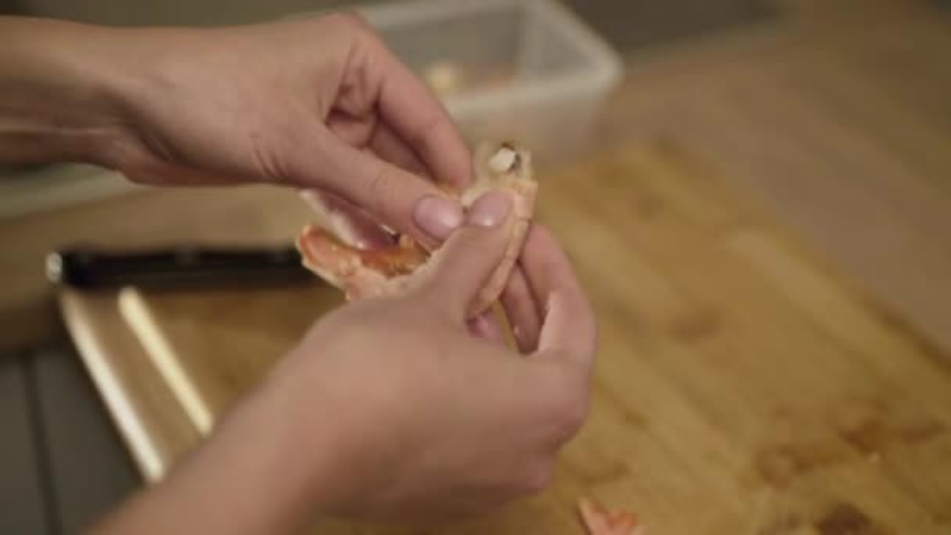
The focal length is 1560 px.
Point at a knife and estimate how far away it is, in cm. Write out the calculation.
Position in the image: (174, 266)
Opposite edges: (46, 266), (318, 279)
Apparent size = √((318 - 46)² + (279 - 266)²) = 272 px
True size ≈ 11.5 cm
Distance = focal length · true size / apparent size = 1560 · 11.5 / 272 = 66.0 cm
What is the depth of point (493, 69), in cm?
85.4
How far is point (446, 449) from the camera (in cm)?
46.7
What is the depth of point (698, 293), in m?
0.668
